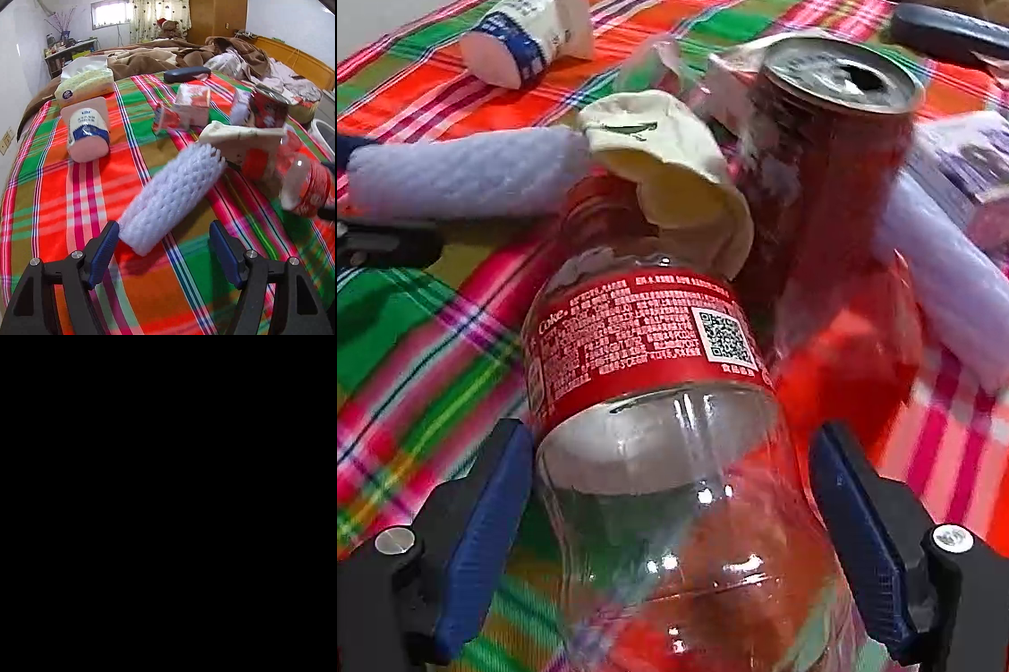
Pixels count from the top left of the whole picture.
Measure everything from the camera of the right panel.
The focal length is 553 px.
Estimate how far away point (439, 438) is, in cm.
16.3
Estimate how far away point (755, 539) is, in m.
0.087
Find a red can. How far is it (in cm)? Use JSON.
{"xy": [821, 176], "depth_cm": 14.1}
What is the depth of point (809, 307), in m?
0.172
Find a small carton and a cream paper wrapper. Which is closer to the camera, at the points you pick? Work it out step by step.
Small carton: pixel (992, 176), depth ≈ 19.1 cm
Cream paper wrapper: pixel (669, 166), depth ≈ 16.0 cm
Depths: 16.0 < 19.1
Closer: cream paper wrapper
